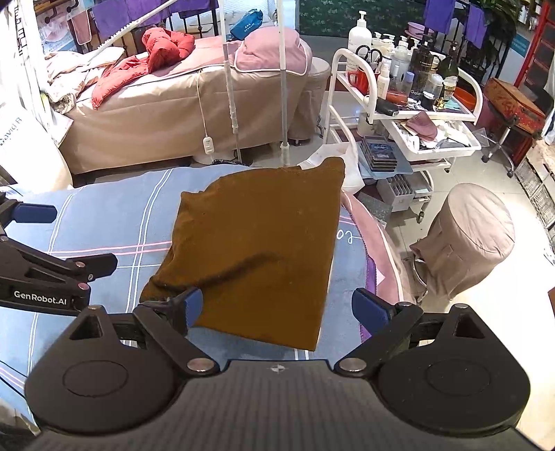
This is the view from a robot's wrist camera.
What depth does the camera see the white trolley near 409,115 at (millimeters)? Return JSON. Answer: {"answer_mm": 564}
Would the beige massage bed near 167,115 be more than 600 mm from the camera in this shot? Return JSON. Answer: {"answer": true}
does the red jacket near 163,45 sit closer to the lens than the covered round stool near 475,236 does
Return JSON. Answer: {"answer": false}
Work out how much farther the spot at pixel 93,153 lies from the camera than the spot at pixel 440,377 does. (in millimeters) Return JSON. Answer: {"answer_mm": 1076}
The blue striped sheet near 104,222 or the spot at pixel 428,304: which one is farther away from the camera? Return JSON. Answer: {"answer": "spot at pixel 428,304"}
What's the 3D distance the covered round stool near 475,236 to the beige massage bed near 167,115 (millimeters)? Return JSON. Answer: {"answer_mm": 1285}
